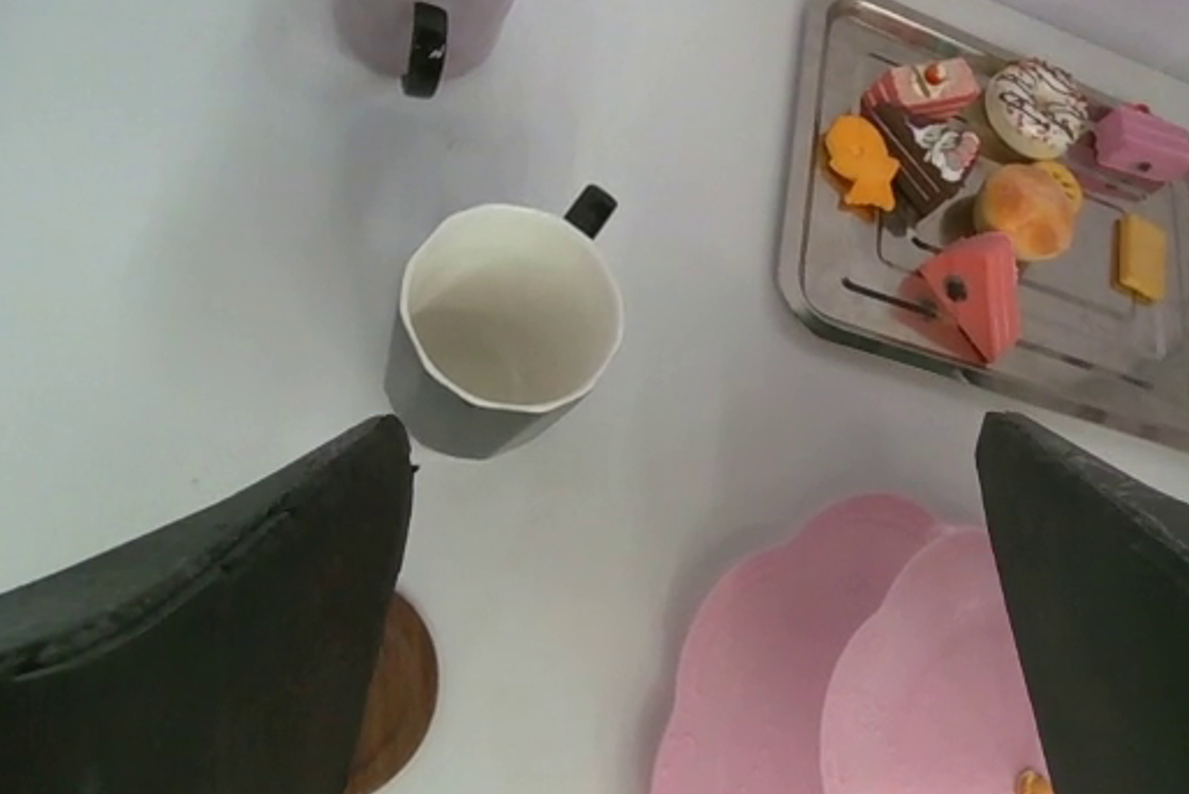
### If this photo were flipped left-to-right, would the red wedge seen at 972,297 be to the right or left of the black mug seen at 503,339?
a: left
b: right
a: left

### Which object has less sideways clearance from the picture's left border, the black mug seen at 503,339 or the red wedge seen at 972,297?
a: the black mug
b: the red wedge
a: the black mug

